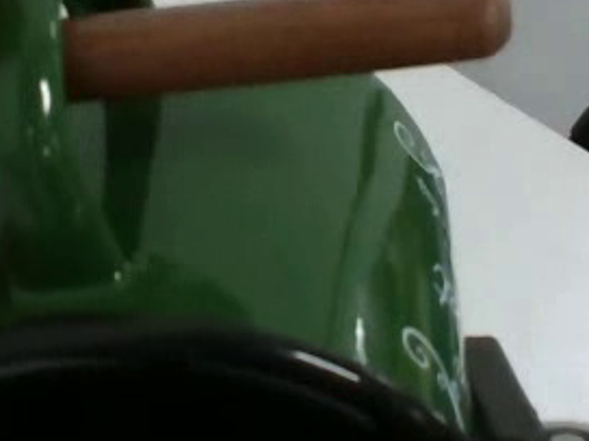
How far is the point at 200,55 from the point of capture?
140 millimetres

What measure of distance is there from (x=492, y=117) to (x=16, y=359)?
20.37 inches

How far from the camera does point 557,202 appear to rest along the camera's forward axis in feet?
2.00

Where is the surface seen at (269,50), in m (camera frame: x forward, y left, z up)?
(0.138, 0.003, 0.018)

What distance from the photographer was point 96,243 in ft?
0.47

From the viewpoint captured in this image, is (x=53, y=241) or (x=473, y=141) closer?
(x=53, y=241)

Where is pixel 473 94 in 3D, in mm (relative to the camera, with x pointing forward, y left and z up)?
(637, -85, 61)

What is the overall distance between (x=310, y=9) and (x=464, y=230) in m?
0.44

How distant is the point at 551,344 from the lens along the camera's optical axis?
55.0 cm

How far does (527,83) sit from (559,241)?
53.5 centimetres

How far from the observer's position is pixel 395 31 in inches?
5.27

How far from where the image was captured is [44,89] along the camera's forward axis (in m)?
0.14

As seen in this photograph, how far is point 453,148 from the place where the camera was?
0.60 m

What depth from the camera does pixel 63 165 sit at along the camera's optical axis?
14.0cm

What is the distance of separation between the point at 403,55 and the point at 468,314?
1.363 feet

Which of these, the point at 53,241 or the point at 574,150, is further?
the point at 574,150

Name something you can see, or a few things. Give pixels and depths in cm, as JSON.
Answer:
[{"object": "round wooden peg", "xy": [284, 37], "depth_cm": 13.7}]
